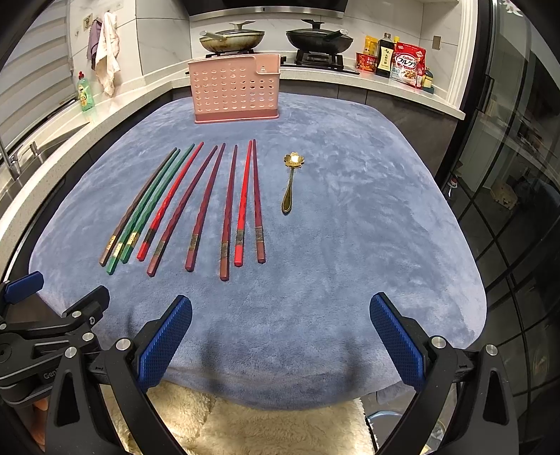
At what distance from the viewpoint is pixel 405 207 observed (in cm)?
26.1

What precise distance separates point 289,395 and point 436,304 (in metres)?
0.165

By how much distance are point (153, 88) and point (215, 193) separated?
0.700 meters

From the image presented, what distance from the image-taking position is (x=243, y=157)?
0.319m

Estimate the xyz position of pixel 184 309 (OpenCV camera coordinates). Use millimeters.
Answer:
(-50, 42, 100)

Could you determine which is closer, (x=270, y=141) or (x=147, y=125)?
(x=270, y=141)

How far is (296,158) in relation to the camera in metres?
0.300

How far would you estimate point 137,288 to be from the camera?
0.573ft

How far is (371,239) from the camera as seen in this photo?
223 millimetres

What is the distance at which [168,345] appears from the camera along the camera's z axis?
0.255ft

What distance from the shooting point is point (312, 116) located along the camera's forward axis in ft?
1.485

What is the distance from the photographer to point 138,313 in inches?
6.24

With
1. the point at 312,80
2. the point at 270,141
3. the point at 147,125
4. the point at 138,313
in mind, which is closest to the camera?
the point at 138,313

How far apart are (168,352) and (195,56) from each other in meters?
1.573

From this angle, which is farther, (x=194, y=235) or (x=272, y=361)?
(x=194, y=235)

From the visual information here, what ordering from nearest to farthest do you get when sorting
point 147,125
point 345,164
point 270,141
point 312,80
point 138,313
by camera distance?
point 138,313 → point 345,164 → point 270,141 → point 147,125 → point 312,80

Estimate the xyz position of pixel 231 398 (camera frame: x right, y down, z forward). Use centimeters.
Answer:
(-3.9, 13.3, 13.1)

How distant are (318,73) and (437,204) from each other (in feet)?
2.213

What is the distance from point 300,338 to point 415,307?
114 millimetres

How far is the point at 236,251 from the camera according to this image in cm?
20.3

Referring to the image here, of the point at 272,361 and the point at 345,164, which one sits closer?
the point at 272,361

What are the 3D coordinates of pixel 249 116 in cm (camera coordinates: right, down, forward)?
(-6.5, -23.6, 42.2)

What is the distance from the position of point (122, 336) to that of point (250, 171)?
253 mm
